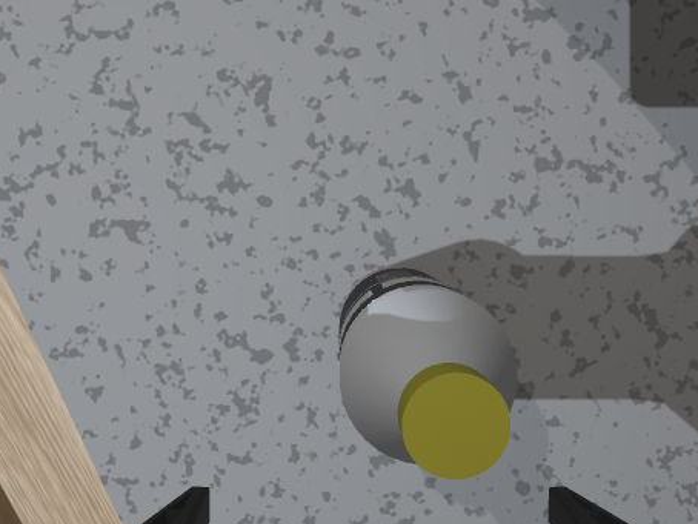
**Question:** Is the gap between the camera and the bottle at pixel (440,397) smaller than 10 centimetres? Yes or no?
**Answer:** no

**Question:** camera to the spot at (166,424) distance pls
[cm] A rough figure will do. Tell me briefly.
**Answer:** Looking through the camera, the spot at (166,424) is about 37 centimetres away.

**Question:** What is the depth value of the spot at (369,80) (cm)? A rough figure will do. Tell me briefly.
**Answer:** The z-distance from the camera to the spot at (369,80) is 36 centimetres.

**Question:** Camera distance of the spot at (405,20) (cm)? A rough figure will do. Tell me briefly.
**Answer:** The z-distance from the camera to the spot at (405,20) is 36 centimetres.

**Question:** What's the camera depth reading for the spot at (202,159) (cm)? A rough figure will do. Tell me briefly.
**Answer:** In this image, the depth of the spot at (202,159) is roughly 36 centimetres.

**Question:** Give me the range from the camera to the spot at (237,186). [cm] A rough figure will do. Tell me briefly.
**Answer:** The depth of the spot at (237,186) is 36 centimetres.

